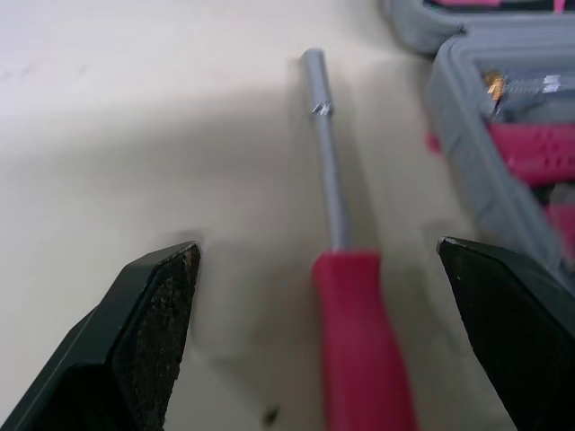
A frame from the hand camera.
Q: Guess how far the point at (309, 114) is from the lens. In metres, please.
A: It's roughly 0.125 metres from the lens.
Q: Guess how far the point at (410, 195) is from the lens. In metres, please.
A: It's roughly 0.114 metres from the lens.
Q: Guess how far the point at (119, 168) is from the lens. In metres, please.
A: It's roughly 0.111 metres from the lens.
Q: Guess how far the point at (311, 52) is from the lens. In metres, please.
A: It's roughly 0.137 metres from the lens.
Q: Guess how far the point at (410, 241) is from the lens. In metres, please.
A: It's roughly 0.106 metres from the lens.
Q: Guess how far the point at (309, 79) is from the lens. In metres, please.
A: It's roughly 0.133 metres from the lens.
